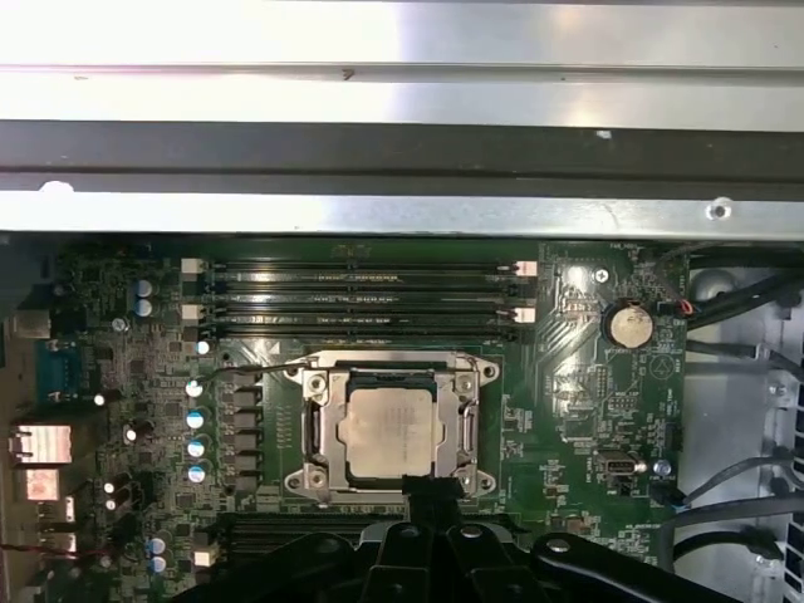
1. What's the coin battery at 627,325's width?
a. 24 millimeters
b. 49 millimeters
a
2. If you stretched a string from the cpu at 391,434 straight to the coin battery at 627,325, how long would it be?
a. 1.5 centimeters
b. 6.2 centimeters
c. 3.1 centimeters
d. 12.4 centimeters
d
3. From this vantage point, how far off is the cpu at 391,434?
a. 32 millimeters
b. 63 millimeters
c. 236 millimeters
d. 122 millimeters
c
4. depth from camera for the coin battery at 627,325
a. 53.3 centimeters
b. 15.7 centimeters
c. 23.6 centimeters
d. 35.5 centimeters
c
